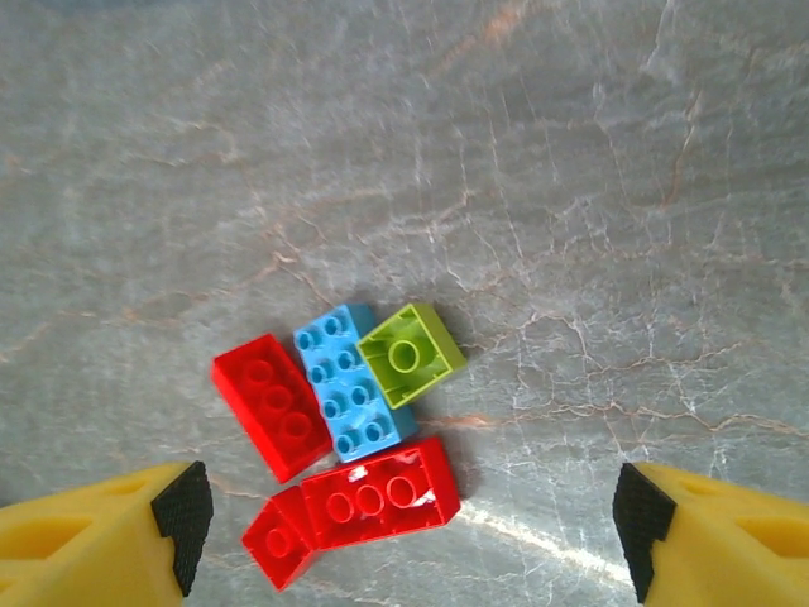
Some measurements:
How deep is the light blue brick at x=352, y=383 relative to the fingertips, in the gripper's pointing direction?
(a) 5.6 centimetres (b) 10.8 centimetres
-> b
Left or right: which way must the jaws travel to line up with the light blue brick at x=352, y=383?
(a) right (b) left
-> b
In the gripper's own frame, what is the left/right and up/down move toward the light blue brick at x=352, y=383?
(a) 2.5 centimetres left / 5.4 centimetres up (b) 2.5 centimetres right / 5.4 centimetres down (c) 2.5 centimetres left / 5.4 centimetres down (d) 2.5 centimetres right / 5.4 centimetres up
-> c
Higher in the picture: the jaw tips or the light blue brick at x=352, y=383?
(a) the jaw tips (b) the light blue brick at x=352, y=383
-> b
